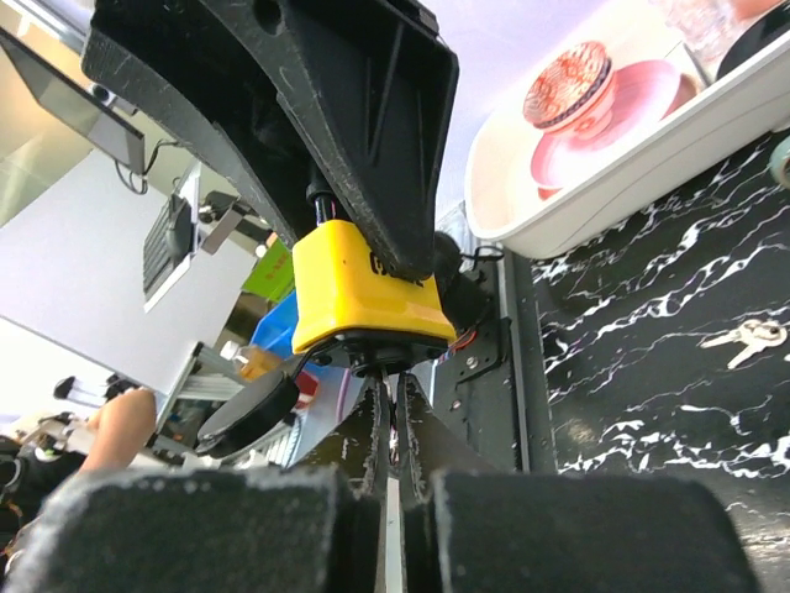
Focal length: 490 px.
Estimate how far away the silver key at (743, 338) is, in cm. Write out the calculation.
Physical span ≈ 2.4 cm
Edges: (738, 327), (751, 355)
Apparent span = √((751 - 738)² + (355 - 327)²) = 31 px
Depth = focal length × physical span / apparent span = 490 × 2.4 / 31 = 37.9 cm
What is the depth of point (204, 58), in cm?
15.6
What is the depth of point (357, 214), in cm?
13.7
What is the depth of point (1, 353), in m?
2.21
